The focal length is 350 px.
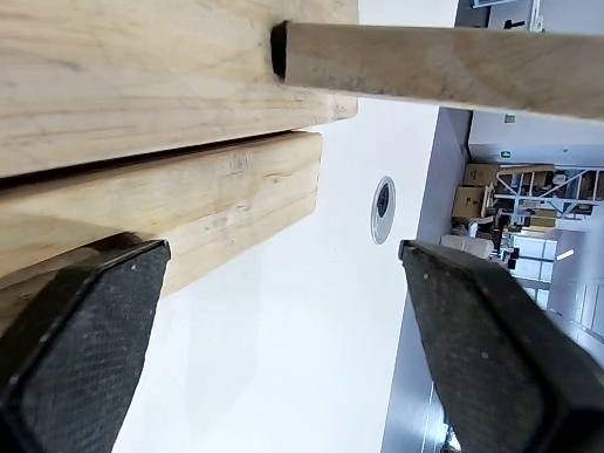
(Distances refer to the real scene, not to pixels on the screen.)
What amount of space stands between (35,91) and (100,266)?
35 millimetres

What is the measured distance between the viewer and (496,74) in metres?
0.093

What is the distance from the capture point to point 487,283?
6.7 centimetres

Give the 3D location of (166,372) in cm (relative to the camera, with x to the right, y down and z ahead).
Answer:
(-5.0, 5.4, 12.8)

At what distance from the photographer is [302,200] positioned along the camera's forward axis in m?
0.170

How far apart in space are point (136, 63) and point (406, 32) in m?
0.071

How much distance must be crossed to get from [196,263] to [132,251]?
0.037 meters

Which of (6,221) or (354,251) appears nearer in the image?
(6,221)

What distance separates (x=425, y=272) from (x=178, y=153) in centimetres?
7.4

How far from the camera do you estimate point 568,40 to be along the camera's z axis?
0.083 metres

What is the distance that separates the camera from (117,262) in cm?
7.3

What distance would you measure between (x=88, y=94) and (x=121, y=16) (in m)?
0.018

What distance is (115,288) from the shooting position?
7.1cm

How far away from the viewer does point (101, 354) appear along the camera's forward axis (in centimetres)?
6.6

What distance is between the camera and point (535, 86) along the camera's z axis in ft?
0.294

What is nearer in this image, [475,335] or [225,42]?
[475,335]

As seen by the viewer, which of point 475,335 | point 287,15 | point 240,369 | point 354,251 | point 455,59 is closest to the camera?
point 475,335

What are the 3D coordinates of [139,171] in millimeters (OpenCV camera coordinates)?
(-41, -14, 88)

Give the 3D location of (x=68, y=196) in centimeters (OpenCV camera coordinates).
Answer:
(-5.0, -0.7, 7.5)

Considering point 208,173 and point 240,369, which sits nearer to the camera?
point 208,173

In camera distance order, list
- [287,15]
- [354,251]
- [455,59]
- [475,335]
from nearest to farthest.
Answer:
[475,335] → [455,59] → [287,15] → [354,251]

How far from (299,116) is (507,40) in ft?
0.241

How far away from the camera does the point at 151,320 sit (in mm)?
88
